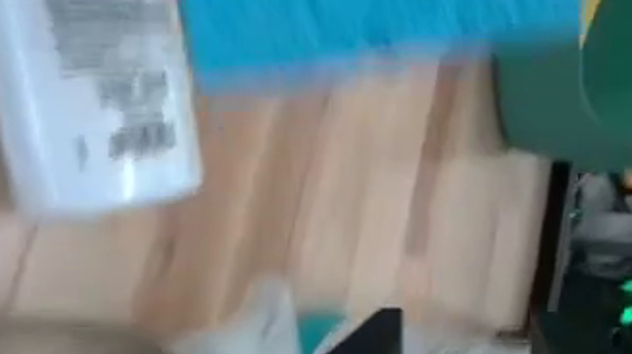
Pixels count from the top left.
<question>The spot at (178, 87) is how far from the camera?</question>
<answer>approximately 228 millimeters</answer>
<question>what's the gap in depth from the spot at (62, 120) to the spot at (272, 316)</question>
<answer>approximately 45 millimeters</answer>
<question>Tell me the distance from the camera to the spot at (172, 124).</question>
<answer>approximately 223 millimeters</answer>
